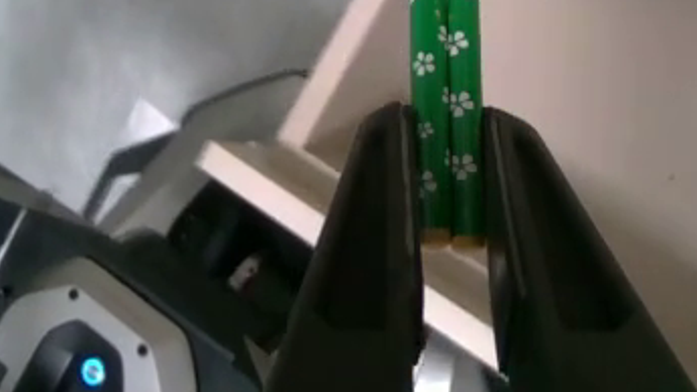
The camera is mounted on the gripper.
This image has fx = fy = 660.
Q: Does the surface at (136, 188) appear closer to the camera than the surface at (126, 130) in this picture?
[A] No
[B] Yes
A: B
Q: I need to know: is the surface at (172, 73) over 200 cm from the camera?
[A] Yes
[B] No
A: B
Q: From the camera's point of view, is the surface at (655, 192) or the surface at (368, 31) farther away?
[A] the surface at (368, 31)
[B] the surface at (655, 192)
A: B
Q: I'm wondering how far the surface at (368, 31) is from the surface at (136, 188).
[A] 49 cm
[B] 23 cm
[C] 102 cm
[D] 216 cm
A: A
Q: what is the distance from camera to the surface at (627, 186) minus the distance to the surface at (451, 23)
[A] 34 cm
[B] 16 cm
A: A
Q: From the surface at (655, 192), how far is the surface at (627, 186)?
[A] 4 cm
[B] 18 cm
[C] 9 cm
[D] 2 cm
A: D
